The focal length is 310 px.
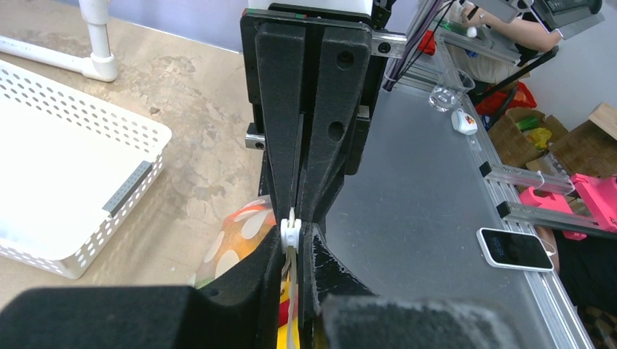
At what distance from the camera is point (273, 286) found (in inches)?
3.17

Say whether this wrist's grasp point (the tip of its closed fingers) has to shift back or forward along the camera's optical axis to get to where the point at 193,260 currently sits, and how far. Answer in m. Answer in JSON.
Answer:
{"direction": "forward", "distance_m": 0.268}

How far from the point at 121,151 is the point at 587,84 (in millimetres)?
2941

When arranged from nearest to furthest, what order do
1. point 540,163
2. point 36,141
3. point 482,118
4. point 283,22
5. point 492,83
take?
point 283,22, point 36,141, point 492,83, point 540,163, point 482,118

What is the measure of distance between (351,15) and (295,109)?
52 millimetres

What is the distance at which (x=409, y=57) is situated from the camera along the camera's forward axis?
2.532 ft

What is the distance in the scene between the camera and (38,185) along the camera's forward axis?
40.8 centimetres

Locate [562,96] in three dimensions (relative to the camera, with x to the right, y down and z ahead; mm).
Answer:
(1941, -630, 2404)

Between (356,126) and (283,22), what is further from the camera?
(356,126)

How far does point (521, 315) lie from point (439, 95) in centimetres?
55.6

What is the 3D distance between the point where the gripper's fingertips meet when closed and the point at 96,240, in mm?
318

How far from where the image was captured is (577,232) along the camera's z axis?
28.07 inches

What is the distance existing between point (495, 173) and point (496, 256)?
0.234 meters

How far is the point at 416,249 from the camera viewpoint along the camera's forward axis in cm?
53.8

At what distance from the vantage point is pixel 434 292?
0.497m

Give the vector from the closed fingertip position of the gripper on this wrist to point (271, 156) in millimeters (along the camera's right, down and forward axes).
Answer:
(-12, -34, 6)

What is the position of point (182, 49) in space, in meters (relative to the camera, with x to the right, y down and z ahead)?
(-0.285, -0.279, 0.675)

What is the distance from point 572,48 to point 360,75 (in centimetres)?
311.6

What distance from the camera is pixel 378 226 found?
1.775 ft

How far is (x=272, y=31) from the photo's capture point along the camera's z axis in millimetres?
133

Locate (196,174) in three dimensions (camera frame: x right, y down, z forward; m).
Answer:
(-0.186, -0.005, 0.497)

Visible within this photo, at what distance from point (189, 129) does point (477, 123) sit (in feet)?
2.429

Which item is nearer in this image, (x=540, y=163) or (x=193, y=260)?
(x=193, y=260)

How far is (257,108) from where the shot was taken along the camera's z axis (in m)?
0.191

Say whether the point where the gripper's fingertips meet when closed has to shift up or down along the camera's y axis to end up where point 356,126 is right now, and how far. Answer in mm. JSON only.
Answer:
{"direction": "up", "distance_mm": 53}

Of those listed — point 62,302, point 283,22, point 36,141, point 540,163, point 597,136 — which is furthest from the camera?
point 540,163

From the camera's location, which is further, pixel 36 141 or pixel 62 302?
pixel 36 141
